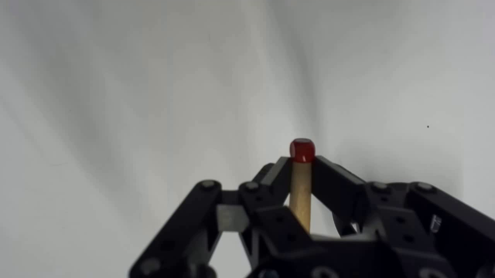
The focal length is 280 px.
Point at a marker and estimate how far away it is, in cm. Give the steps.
Pixel: (300, 189)
Edges: (290, 185), (311, 186)
Apparent span = sqrt((311 - 290)^2 + (186 - 185)^2) = 21 px
Physical span ≈ 1.2 cm
Distance from the camera = focal length * physical span / apparent span = 280 * 1.2 / 21 = 16.0 cm
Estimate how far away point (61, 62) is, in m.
0.275
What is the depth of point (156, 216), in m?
0.370
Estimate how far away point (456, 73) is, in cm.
23.2
